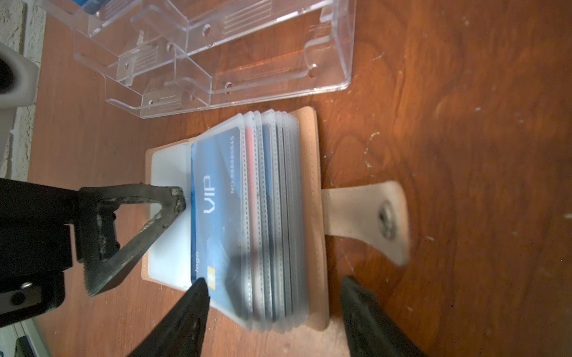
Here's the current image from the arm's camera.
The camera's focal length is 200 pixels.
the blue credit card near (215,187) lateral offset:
Left: 3.1 centimeters
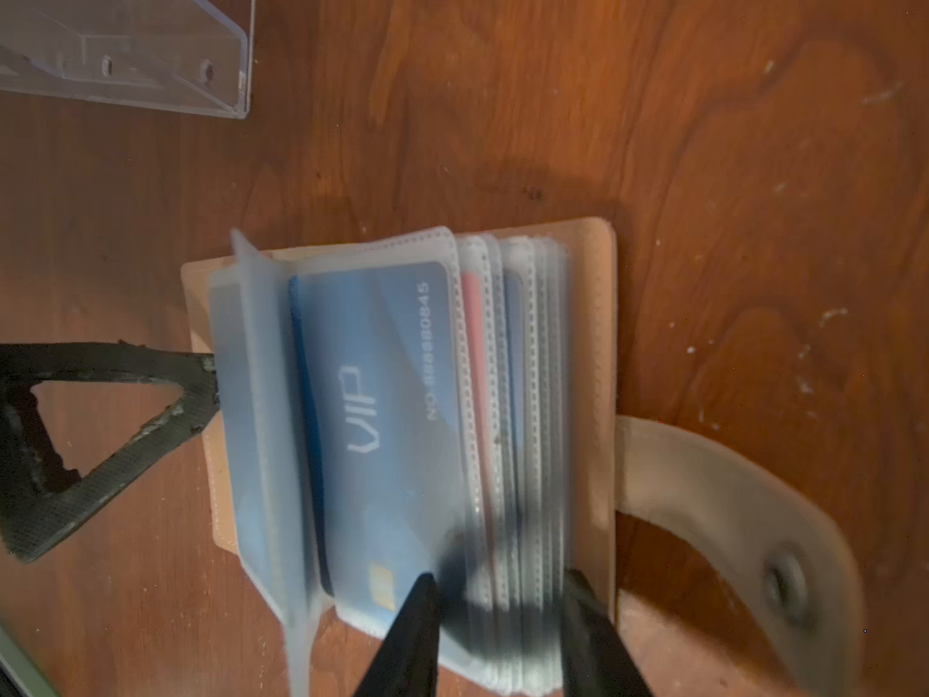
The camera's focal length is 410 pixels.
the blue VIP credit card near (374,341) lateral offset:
Left: 2.8 centimeters
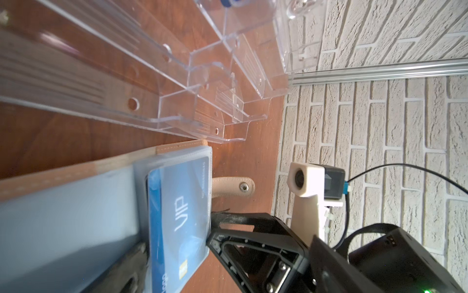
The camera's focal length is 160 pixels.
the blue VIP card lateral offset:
Left: 3.3 centimeters
